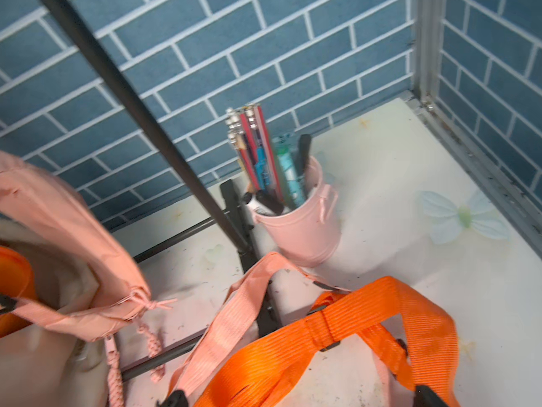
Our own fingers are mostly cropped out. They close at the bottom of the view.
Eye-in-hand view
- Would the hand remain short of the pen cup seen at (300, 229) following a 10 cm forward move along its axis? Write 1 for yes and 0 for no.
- 1
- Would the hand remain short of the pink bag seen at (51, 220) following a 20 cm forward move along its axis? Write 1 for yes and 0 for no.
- 1
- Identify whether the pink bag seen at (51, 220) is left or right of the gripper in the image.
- left
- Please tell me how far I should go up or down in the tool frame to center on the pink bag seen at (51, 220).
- 4.6 cm down
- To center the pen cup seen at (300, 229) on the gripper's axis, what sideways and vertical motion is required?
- 0.7 cm right, 5.4 cm down
